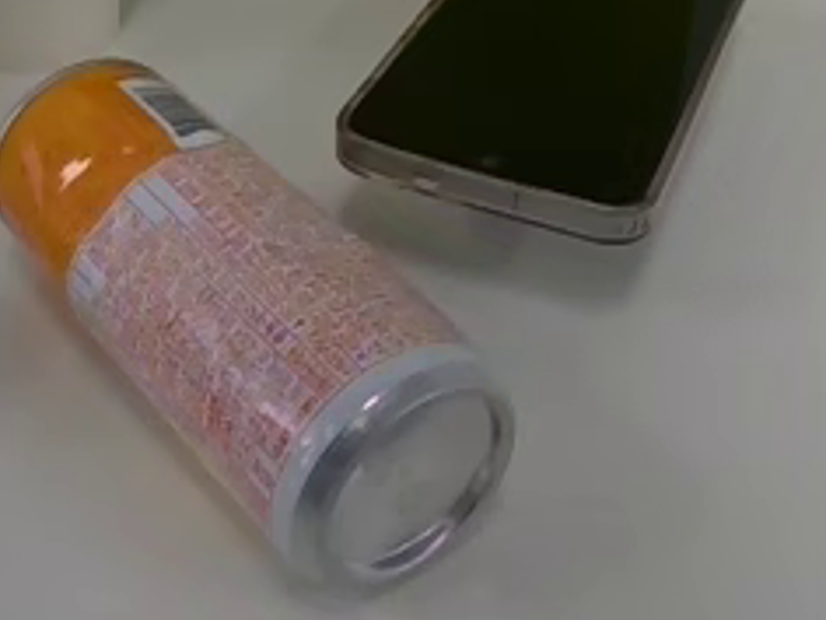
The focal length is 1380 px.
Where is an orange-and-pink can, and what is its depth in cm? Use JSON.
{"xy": [306, 373], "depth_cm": 24.7}
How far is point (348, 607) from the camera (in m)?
0.265
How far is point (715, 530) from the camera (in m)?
0.286
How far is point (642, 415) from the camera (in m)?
0.313
